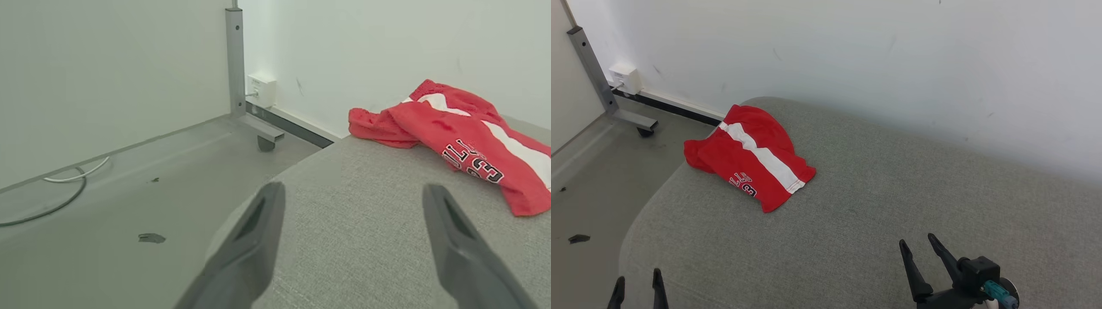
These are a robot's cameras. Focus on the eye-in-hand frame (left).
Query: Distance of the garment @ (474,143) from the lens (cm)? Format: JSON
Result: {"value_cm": 34}
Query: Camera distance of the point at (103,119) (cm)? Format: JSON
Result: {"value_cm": 89}
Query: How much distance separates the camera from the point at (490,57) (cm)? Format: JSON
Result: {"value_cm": 66}
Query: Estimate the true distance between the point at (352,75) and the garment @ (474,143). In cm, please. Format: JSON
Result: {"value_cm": 62}
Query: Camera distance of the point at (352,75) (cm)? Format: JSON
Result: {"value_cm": 93}
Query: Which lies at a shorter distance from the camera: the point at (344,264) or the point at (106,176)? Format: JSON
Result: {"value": "point at (344,264)"}
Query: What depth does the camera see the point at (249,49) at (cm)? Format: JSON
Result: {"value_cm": 118}
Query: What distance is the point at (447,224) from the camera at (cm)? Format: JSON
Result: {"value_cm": 8}
